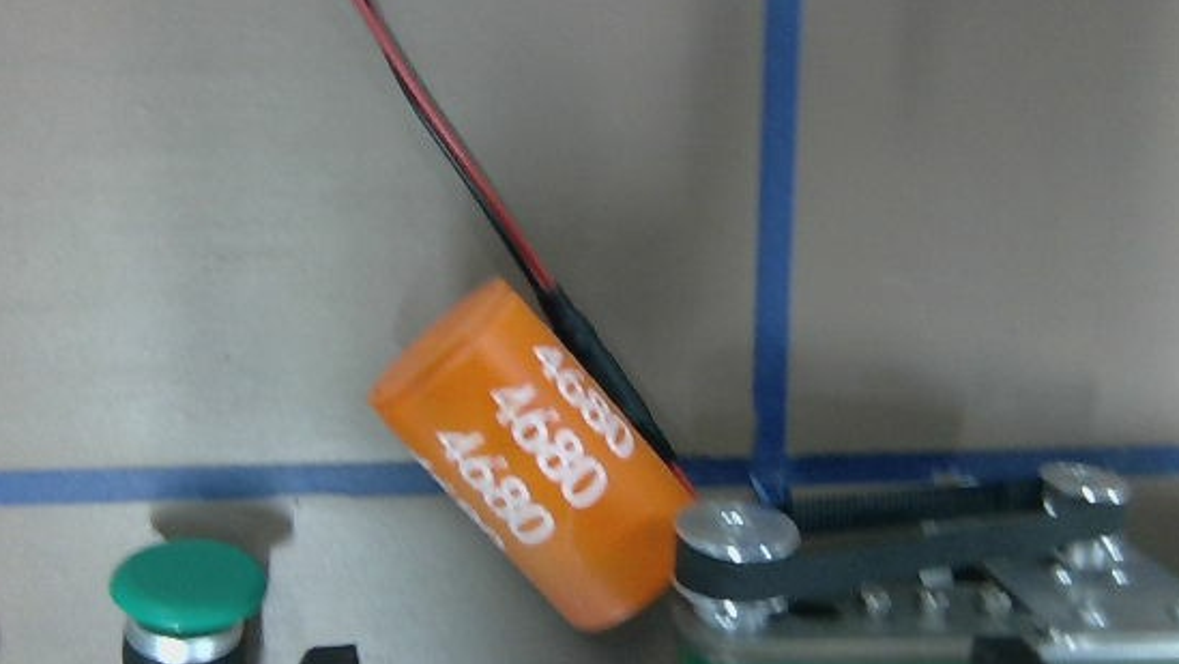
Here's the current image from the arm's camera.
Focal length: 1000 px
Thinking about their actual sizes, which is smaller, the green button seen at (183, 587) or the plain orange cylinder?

the green button

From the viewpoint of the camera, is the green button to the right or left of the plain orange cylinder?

left

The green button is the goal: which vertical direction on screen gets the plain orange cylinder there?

down

